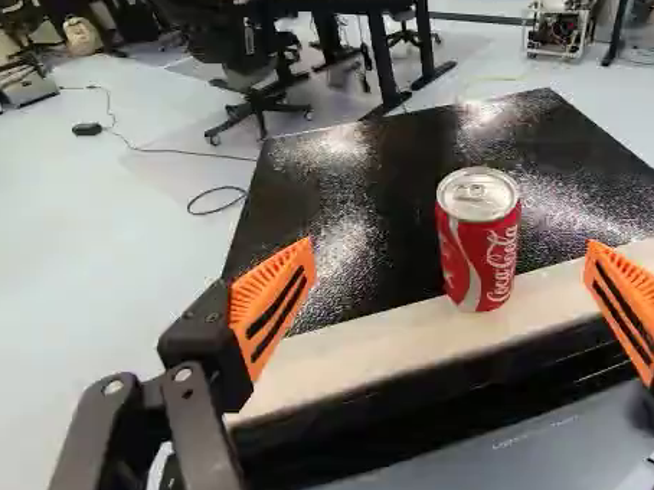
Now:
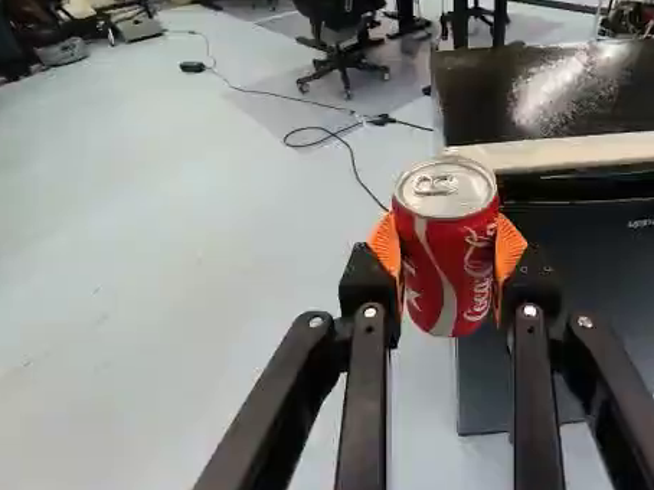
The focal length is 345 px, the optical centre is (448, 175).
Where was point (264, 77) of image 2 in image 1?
[170, 131]
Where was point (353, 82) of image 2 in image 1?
[271, 127]
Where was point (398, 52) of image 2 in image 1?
[325, 86]
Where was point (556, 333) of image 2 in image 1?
on the gripper
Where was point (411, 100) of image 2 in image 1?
hidden
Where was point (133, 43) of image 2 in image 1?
[23, 108]
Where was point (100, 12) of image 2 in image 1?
out of view
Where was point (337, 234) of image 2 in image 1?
hidden
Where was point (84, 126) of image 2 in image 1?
out of view
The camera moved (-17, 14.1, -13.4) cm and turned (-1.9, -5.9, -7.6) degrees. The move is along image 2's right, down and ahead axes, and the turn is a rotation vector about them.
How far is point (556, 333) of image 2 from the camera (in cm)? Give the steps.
In image 1: it moves with the camera, so can't triangulate
Depth by eye ≈ 12.2 cm
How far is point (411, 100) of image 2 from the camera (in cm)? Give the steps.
In image 1: hidden, so can't triangulate
Depth by eye ≈ 220.1 cm
